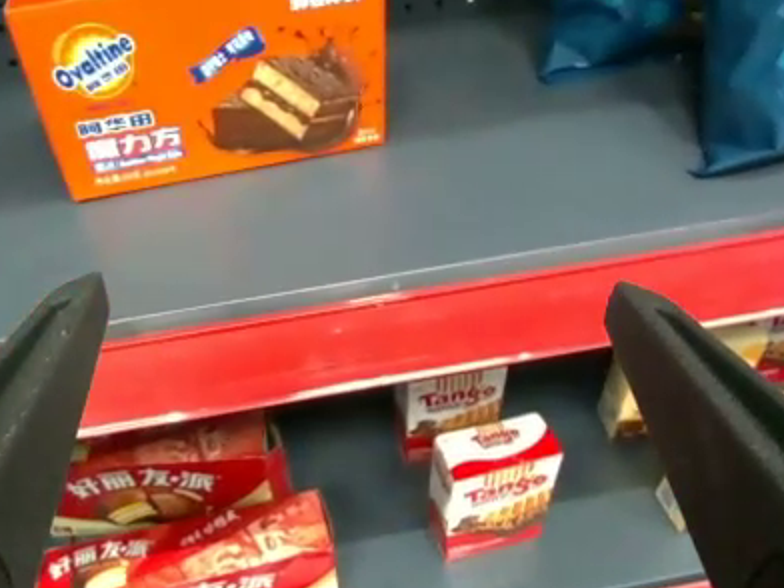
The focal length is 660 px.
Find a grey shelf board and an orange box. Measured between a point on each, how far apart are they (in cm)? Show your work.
Grey shelf board: at (525, 179), depth ≈ 33.3 cm
Orange box: at (205, 61), depth ≈ 32.3 cm
Gap in the image plane ≈ 17.0 cm
Depth gap = 33.3 - 32.3 = 1.0 cm
Total distance = √(gap in the image plane² + depth gap²) = √(17.0² + 1.0²) = 17.0 cm
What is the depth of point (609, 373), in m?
0.682
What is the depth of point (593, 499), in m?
0.649
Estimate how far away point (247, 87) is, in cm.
33.5
